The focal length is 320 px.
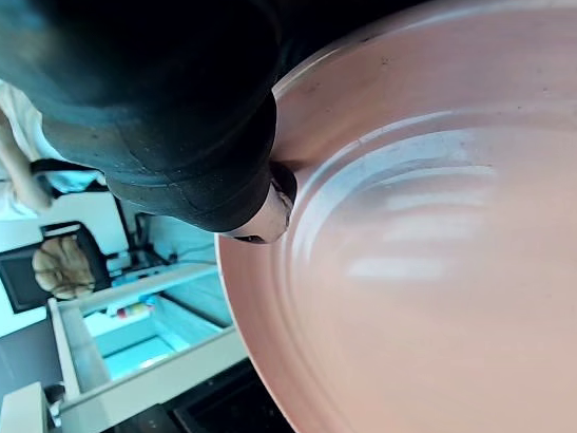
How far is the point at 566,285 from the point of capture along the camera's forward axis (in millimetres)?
99

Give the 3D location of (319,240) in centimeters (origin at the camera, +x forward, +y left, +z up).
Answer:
(13.9, -1.3, -1.0)

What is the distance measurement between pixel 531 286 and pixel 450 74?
0.228 feet

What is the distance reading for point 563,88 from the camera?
0.083 meters

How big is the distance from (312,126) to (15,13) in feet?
0.262

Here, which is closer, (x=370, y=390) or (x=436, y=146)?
(x=436, y=146)

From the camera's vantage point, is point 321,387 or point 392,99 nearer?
point 392,99

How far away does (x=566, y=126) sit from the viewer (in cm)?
8.9

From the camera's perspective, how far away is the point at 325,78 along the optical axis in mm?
90

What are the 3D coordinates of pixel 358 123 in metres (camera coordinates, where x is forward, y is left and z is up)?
(0.102, -0.021, 0.029)

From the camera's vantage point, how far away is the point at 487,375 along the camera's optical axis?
0.119 m

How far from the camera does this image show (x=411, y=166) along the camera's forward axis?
0.106 metres

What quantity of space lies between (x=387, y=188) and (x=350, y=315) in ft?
0.224

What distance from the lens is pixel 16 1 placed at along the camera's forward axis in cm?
3.2

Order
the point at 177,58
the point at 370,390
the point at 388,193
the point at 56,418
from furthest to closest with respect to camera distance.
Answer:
1. the point at 56,418
2. the point at 370,390
3. the point at 388,193
4. the point at 177,58

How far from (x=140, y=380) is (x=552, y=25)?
1.719 feet

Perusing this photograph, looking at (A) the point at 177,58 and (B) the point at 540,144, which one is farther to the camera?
(B) the point at 540,144

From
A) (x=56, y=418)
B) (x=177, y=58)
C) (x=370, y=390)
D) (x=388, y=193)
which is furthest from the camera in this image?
(x=56, y=418)

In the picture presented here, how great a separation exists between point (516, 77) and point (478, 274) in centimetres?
5.9

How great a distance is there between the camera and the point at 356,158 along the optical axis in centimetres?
11.2

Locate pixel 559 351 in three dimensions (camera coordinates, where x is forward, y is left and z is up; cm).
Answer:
(10.3, -8.6, -4.3)

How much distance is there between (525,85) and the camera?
86mm

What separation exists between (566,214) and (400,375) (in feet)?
0.310
